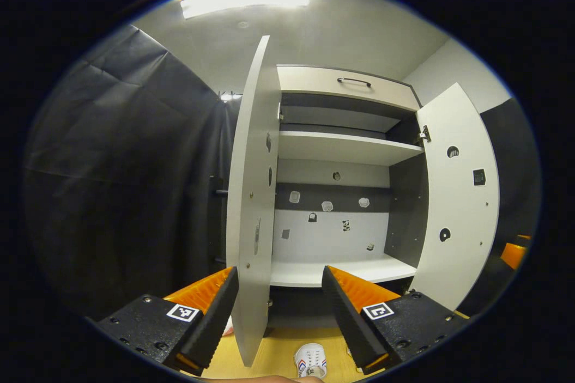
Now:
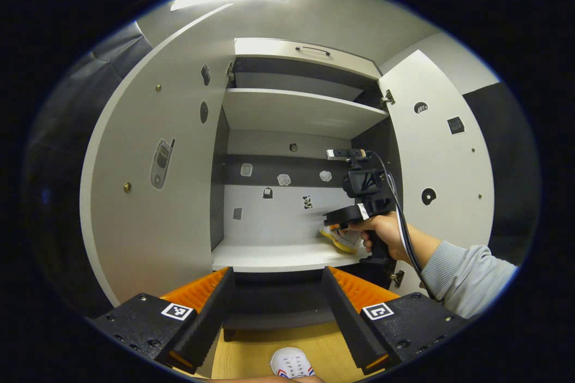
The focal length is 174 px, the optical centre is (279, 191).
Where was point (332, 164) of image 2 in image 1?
[371, 191]
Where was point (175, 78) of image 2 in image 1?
[253, 174]
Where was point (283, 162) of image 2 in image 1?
[327, 190]
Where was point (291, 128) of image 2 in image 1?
[335, 158]
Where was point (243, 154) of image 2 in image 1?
[291, 182]
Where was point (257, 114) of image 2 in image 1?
[305, 150]
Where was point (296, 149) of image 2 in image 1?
[338, 177]
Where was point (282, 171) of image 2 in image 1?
[326, 198]
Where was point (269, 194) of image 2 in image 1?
[314, 218]
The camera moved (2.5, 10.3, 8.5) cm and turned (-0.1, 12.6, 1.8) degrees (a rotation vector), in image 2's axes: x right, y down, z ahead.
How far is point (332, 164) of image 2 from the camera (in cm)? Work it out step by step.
In image 1: (371, 191)
Lens distortion: too large to triangulate
Estimated depth ≈ 61.9 cm
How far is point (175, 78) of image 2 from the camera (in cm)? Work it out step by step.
In image 1: (253, 174)
Lens distortion: too large to triangulate
Estimated depth ≈ 10.9 cm
